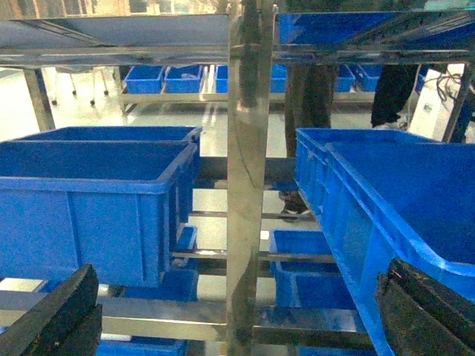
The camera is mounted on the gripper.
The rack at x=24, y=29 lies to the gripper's left.
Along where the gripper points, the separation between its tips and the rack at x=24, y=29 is 14 inches.
